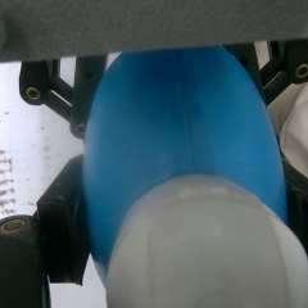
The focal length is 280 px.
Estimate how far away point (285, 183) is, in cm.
8.2
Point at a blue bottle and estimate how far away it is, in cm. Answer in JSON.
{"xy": [183, 148], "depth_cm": 6.8}
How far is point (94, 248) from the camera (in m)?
0.079
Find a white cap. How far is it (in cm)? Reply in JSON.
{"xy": [208, 250], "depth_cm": 5.3}
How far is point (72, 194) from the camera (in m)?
0.077
